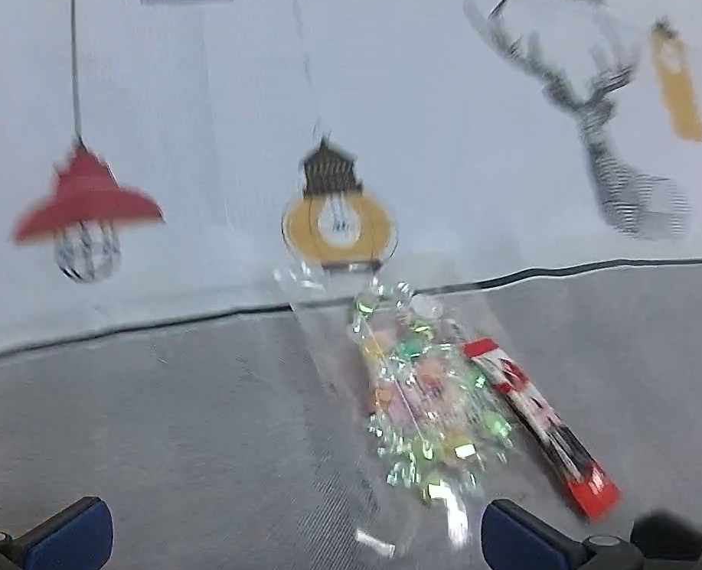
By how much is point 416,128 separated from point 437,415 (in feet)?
0.599

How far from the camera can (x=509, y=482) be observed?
227 mm

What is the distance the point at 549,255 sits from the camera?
1.133 ft

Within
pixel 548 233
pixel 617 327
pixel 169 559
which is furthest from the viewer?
pixel 548 233

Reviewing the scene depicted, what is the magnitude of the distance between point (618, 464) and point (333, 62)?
27.0cm

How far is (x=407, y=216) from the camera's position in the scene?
0.326 m

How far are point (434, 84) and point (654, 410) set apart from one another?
0.236m

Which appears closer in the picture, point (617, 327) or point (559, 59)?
point (617, 327)

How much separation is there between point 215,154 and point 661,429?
0.278m

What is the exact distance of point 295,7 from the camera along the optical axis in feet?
1.055

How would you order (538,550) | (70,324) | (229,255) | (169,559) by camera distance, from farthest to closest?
1. (229,255)
2. (70,324)
3. (169,559)
4. (538,550)

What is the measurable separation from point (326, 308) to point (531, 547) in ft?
0.608

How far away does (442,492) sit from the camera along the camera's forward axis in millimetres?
218

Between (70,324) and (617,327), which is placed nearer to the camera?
(70,324)

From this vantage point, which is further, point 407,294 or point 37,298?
point 407,294

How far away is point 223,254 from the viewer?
0.285 meters

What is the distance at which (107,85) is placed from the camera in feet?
0.914

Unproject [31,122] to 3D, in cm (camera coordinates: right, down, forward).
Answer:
(-16.6, -9.2, 26.2)

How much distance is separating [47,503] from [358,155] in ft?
0.792

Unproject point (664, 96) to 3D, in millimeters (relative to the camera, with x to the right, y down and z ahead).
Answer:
(286, -182, 450)

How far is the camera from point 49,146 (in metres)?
0.266

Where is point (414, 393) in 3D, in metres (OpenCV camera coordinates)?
(0.028, 0.047, 0.248)

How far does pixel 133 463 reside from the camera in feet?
0.672
